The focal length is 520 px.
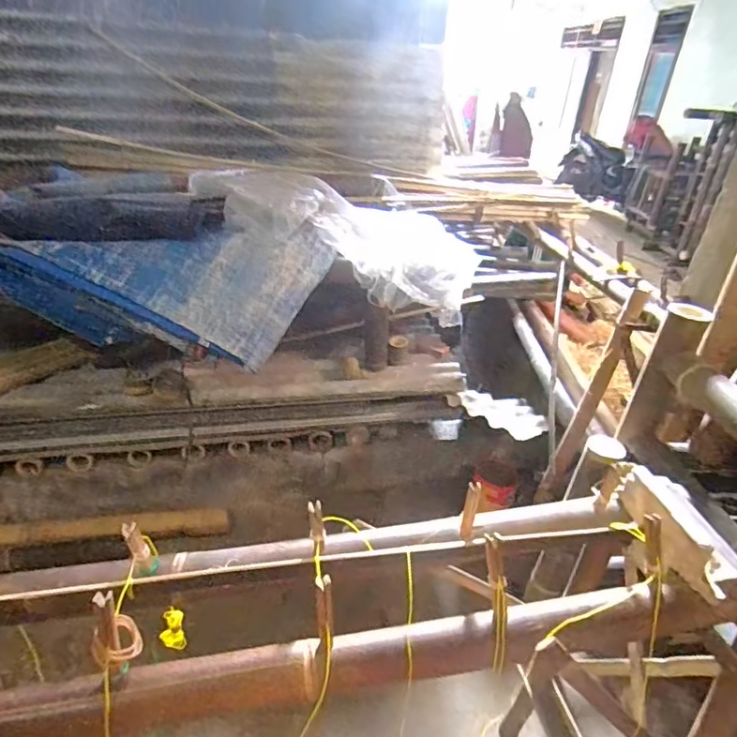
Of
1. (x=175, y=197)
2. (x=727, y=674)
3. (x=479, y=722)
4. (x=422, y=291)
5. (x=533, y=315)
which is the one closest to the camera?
(x=727, y=674)

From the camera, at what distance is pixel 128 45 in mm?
1807

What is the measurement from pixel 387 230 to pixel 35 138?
4.133 ft

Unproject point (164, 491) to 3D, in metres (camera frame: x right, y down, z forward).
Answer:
(-0.641, 0.387, 1.631)

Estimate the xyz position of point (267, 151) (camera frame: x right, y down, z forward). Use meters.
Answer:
(-0.377, -0.811, 1.940)

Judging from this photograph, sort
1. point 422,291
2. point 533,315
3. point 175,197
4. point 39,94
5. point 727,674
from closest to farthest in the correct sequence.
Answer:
point 727,674, point 175,197, point 422,291, point 39,94, point 533,315

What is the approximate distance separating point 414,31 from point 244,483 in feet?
5.765

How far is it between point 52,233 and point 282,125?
37.80 inches

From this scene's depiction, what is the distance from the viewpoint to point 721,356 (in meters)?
1.104

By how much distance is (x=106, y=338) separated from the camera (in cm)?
139.6

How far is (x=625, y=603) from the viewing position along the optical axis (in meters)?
0.543

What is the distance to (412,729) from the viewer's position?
1.165 m

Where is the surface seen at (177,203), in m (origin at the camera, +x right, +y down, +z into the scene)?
(-0.491, -0.424, 1.337)

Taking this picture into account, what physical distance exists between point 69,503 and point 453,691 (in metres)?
1.254

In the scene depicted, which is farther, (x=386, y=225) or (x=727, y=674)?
(x=386, y=225)

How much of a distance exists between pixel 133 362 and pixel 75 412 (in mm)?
244

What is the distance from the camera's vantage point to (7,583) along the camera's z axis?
567 millimetres

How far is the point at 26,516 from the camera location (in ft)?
5.293

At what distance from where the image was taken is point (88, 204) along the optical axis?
4.310ft

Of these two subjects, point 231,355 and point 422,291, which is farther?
point 422,291

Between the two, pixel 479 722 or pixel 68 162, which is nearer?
pixel 479 722

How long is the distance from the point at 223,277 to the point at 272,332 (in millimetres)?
195

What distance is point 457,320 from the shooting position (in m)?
1.630
